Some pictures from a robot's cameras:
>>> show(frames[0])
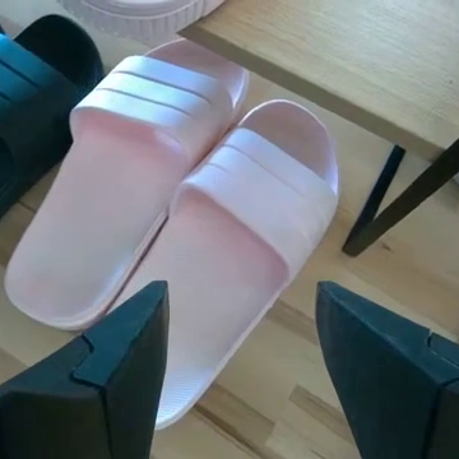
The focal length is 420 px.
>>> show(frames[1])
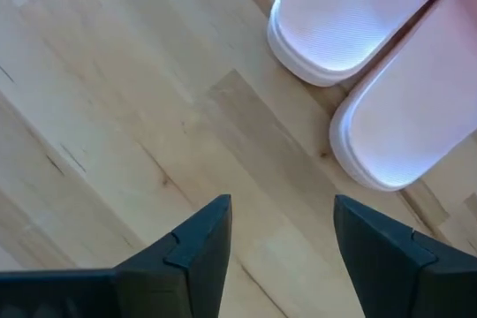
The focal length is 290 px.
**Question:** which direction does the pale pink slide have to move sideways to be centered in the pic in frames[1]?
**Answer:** left

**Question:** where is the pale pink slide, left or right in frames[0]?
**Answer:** left

